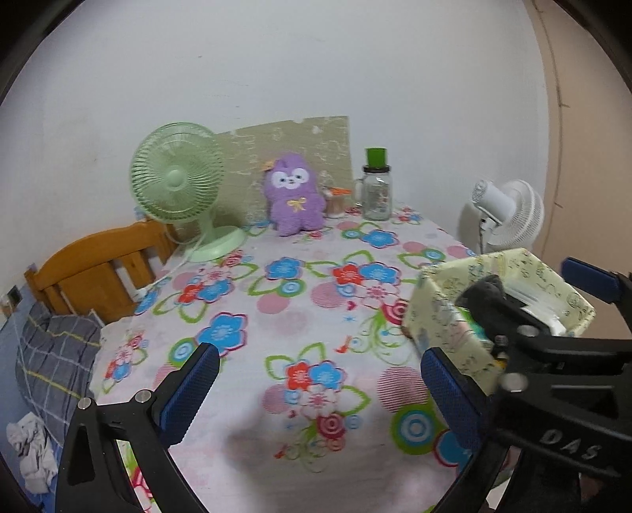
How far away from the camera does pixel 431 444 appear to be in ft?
0.57

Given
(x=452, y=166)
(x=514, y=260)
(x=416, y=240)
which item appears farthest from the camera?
(x=452, y=166)

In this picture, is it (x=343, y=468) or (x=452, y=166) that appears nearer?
(x=343, y=468)

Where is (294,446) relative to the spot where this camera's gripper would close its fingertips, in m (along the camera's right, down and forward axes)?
(-0.023, 0.131, 0.063)

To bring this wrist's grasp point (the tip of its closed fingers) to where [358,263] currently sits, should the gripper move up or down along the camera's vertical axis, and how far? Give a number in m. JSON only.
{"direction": "up", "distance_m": 0.059}

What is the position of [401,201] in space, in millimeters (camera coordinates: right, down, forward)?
(277, -249, 753)

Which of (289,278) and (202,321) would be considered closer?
(202,321)

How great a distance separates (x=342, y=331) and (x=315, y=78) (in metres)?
0.65

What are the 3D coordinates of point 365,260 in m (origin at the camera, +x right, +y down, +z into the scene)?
(0.089, -0.030, 0.460)

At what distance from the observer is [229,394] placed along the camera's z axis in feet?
0.81

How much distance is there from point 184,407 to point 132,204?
2.578 feet

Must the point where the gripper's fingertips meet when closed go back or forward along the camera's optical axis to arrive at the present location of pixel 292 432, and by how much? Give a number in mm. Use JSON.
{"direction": "forward", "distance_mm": 76}

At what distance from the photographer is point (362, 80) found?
0.53 meters

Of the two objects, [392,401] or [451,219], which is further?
[451,219]

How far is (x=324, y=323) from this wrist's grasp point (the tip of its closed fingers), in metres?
0.21

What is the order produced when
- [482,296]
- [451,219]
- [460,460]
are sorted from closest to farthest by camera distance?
[482,296], [460,460], [451,219]

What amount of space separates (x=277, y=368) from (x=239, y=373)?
0.05 meters

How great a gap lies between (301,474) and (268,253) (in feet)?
1.44

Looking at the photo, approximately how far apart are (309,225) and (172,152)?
0.36 meters

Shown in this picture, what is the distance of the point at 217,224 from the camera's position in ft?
2.24

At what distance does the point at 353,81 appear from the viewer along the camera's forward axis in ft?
1.73

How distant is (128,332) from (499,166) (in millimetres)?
1291

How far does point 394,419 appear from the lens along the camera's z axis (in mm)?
206

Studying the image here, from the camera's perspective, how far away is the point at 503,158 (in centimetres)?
70.6

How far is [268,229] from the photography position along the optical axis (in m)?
0.65

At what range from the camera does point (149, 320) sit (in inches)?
14.43

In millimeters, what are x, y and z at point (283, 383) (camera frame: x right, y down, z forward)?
(-41, 124, 258)
